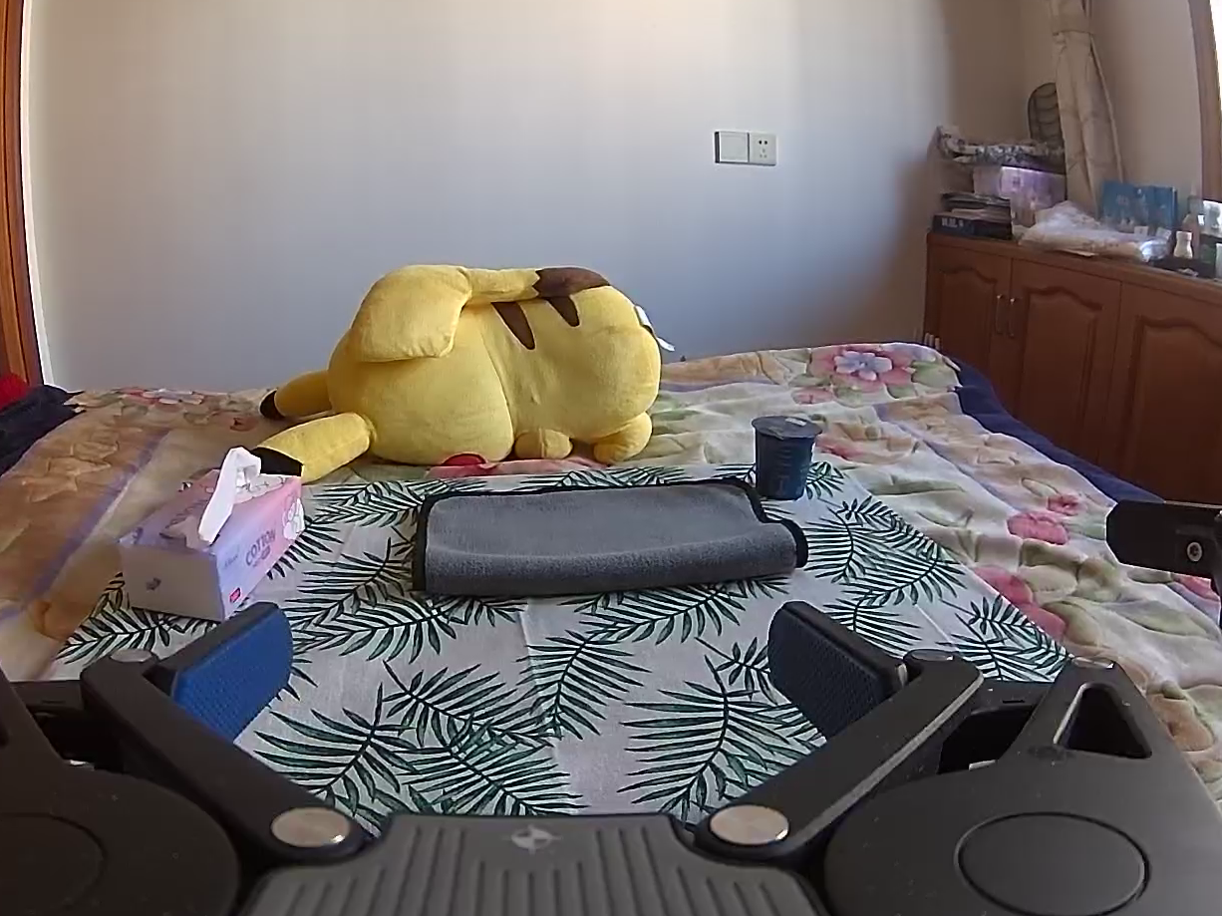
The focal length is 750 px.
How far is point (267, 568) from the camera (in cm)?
52.3
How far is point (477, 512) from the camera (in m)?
0.615
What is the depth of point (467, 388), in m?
0.783
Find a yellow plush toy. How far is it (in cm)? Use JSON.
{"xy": [499, 370], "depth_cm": 80.5}
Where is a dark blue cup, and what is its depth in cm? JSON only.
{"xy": [783, 455], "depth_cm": 64.6}
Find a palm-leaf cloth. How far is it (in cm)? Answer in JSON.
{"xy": [489, 694], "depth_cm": 39.8}
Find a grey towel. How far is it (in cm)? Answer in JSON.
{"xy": [604, 539], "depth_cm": 55.6}
